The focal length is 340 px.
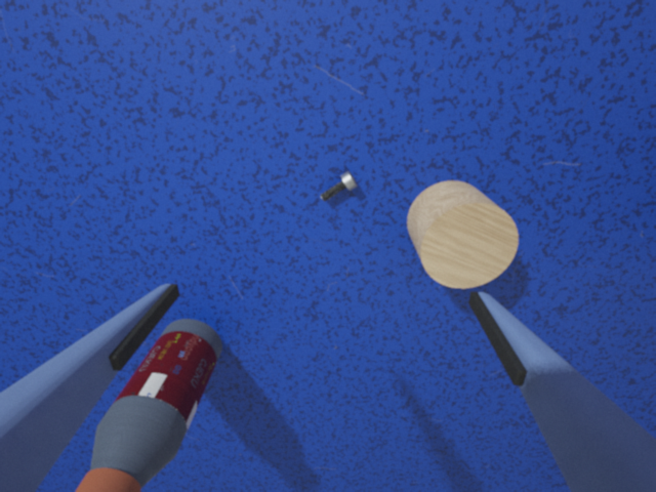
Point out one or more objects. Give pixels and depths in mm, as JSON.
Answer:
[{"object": "cylinder", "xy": [461, 235], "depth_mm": 189}, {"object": "bolt", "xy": [340, 187], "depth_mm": 217}, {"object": "bottle", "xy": [153, 409], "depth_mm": 204}]

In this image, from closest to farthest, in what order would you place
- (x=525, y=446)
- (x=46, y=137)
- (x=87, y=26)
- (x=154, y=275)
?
(x=87, y=26) → (x=46, y=137) → (x=154, y=275) → (x=525, y=446)

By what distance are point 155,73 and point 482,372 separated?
0.323 m

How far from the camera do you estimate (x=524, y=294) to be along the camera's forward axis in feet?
0.841

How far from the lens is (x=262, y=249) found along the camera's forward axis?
24.7cm

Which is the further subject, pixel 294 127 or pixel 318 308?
pixel 318 308

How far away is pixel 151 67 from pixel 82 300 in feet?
0.616

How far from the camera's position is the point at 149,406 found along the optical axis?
204 mm

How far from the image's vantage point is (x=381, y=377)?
29.7cm

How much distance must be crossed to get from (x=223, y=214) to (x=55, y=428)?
0.182 metres

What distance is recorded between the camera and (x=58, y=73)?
20.1 cm

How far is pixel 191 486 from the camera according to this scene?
377 mm

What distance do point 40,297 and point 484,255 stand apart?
32.6cm

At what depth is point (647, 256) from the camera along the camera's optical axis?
0.240 metres

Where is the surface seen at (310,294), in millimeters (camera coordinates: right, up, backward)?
(-14, -37, -262)

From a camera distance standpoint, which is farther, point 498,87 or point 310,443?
point 310,443

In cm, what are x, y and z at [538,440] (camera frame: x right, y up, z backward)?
(19.9, -18.4, -32.6)

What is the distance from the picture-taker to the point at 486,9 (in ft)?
0.593
